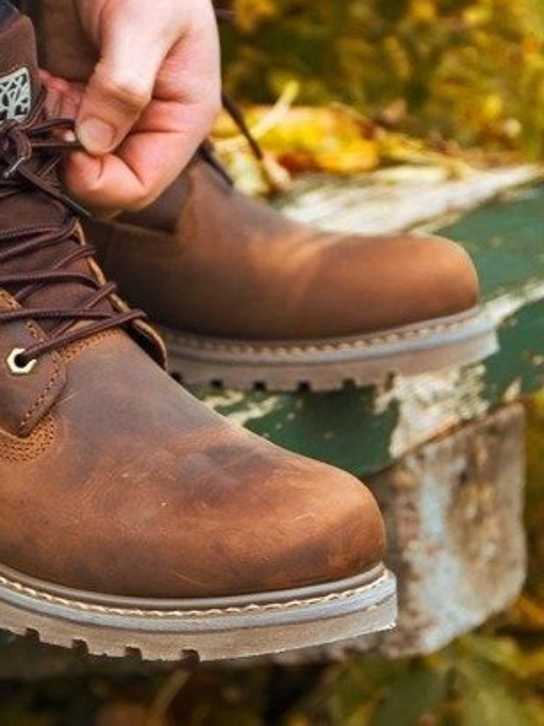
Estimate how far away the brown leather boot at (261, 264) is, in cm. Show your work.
Endpoints: (91, 220), (482, 359)
Physical span ≈ 18.8 cm
Span in pixels = sqrt((482 - 91)^2 + (359 - 220)^2) = 415 px
Focal length ≈ 3450 px
Depth = focal length * physical span / span in pixels = 3450 * 18.8 / 415 = 156.3 cm
